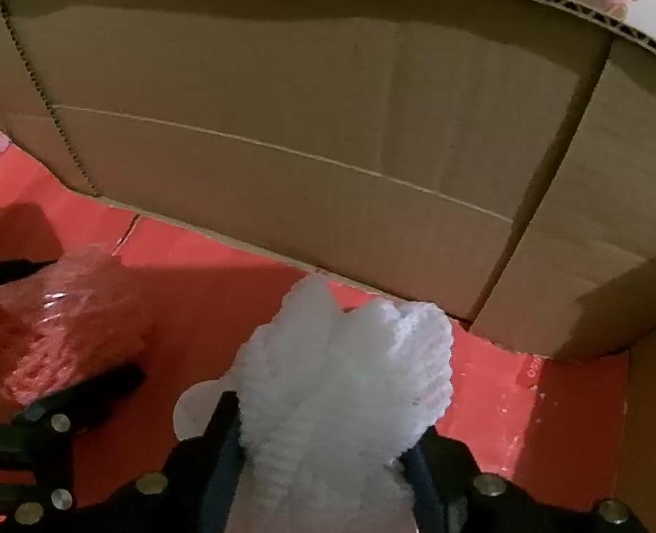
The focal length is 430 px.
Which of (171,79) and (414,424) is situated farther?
(171,79)

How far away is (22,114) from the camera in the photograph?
0.176 metres

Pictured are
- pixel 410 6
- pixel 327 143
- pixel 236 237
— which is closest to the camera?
pixel 410 6

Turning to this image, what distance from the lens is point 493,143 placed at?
0.341ft

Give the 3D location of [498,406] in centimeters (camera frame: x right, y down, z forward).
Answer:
(7.1, 5.7, 16.1)

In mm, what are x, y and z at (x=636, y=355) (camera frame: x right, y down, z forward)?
(121, 32, 133)

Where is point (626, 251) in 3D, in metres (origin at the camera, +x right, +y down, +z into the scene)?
(0.090, -0.006, 0.107)

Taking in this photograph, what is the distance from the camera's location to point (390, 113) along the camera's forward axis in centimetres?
11.1

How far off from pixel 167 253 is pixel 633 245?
7.60 inches

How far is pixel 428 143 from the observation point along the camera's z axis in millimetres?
113

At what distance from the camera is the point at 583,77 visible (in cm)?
7.7

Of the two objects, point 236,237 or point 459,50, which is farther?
point 236,237

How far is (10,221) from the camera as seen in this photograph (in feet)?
0.644

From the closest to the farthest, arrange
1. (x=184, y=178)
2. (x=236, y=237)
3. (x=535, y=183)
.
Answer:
(x=535, y=183)
(x=184, y=178)
(x=236, y=237)

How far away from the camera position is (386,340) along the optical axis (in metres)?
0.103

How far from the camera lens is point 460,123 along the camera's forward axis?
103mm

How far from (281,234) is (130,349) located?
0.078 metres

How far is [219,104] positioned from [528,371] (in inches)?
6.33

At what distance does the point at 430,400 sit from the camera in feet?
0.318

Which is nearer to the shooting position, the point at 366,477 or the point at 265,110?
the point at 366,477

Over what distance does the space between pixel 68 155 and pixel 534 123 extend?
0.216 metres

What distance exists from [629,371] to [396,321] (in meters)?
0.109

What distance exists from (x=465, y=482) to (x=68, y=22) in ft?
0.615
